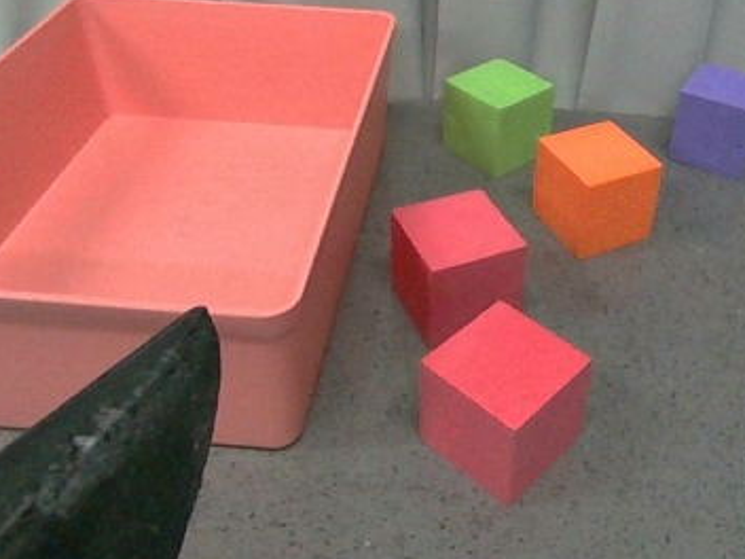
Input: Please report the distance between the lens and the block seen at (504, 384).
Output: 0.390 m
Input: What vertical correction in the tool frame aligns the tool tip with the block seen at (504, 384)?
Output: Down: 0.207 m
Input: how much left or right till im lined up with the block seen at (504, 384)
Output: Left: 0.002 m
